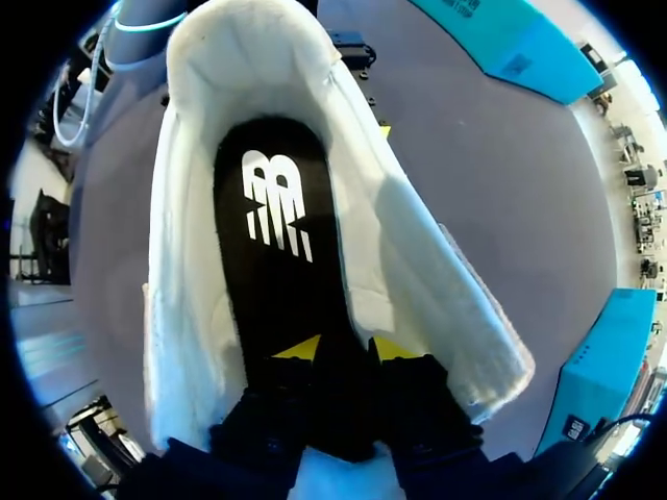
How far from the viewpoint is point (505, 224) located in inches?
6.11

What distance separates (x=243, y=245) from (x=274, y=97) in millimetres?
69

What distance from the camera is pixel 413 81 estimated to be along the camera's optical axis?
0.154 meters

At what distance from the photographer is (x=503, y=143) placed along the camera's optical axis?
160mm

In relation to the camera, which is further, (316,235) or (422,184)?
(422,184)

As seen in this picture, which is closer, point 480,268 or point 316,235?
point 316,235

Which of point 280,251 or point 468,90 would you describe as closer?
point 280,251

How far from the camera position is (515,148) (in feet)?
0.530

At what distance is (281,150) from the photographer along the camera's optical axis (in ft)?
0.307

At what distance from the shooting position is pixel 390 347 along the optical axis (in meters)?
0.094

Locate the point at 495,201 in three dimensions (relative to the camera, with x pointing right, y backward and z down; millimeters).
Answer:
(127, -155, -47)

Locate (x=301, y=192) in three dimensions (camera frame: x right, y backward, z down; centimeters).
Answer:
(-2.1, -9.7, -3.0)

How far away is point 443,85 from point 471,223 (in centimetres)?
14.7

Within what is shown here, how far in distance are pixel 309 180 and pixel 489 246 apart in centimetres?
14.7

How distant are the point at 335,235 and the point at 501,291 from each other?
151 mm

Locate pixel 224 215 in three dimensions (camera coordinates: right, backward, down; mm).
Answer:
(-58, -91, -19)

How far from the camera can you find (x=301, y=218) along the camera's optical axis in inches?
3.89

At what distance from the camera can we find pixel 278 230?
97mm

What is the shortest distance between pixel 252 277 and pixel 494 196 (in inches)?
7.55

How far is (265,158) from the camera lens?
9.3cm
